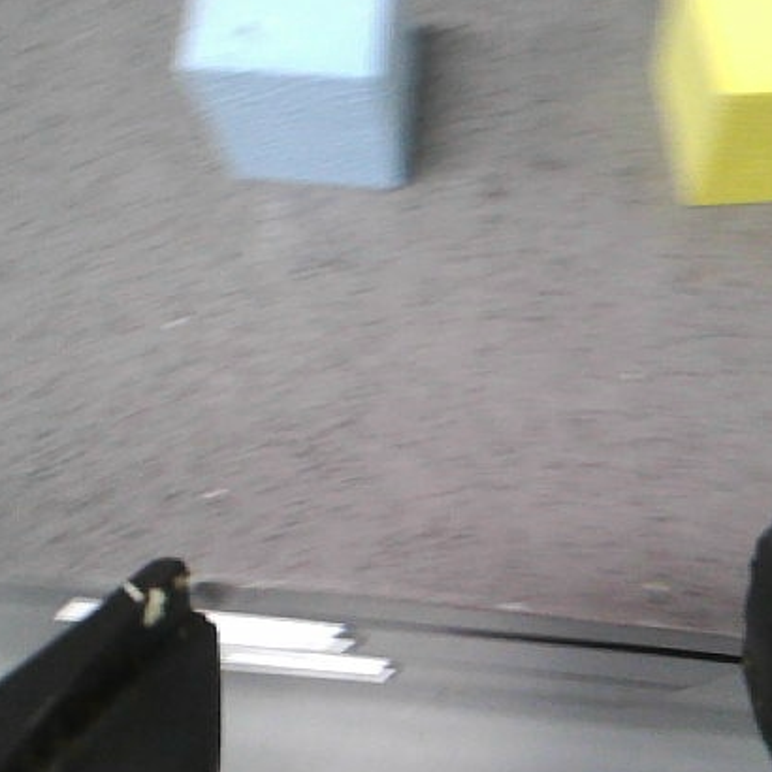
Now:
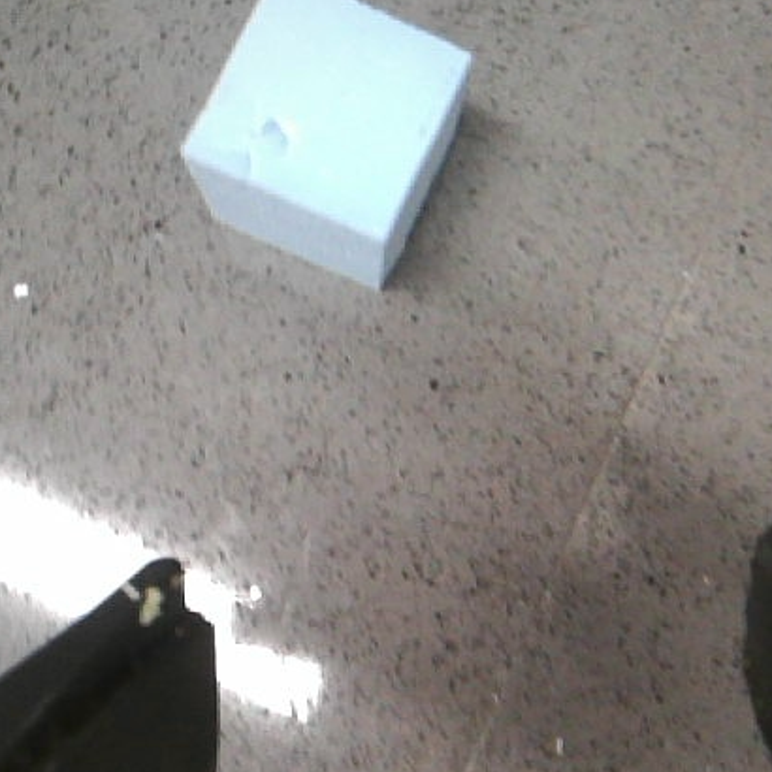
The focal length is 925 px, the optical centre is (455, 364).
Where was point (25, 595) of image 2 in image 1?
out of view
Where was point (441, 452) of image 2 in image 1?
[114, 223]
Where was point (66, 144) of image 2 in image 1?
out of view
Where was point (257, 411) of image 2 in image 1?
out of view
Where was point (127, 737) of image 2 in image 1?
on the gripper
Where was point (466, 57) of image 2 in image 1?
out of view
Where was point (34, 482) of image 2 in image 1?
out of view
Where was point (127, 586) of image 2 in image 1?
on the gripper
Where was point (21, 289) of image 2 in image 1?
out of view
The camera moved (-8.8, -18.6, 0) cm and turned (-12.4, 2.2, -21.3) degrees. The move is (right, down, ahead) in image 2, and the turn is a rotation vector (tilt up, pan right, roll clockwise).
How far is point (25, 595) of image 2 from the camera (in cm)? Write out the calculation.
In image 1: out of view, so can't triangulate
Depth ≈ 27.9 cm
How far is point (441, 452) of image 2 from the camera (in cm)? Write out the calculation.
In image 1: (114, 223)
Lens distortion: small
With the camera's turn undone = (114, 223) rotated by (12.4, -2.2, 21.3) degrees = (167, -127)
Disparity in y = -127 − 452 = -579 px
Pixels from centre = -127 − 364 = -491 px
Depth = (focal length × move down − pixels from centre × move ahead) / disparity = (925 × (-18.6) − (-491) × 0) / (-579) = (-17205 − 0) / (-579) = -17205 / (-579) = 29.7 cm
